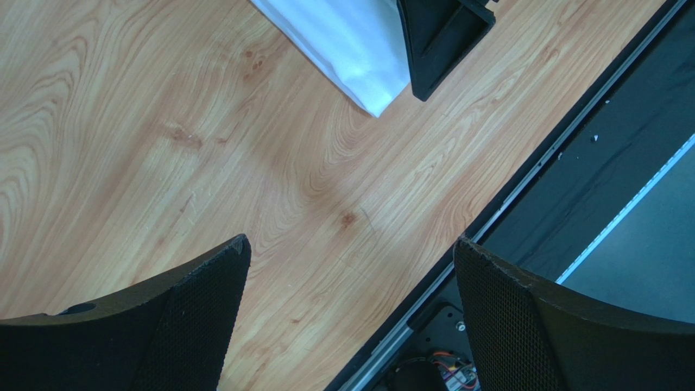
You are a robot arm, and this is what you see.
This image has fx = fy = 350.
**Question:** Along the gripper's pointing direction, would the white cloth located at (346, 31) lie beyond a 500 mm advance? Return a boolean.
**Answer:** false

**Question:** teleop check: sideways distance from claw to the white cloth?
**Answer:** Something like 7 mm to the left.

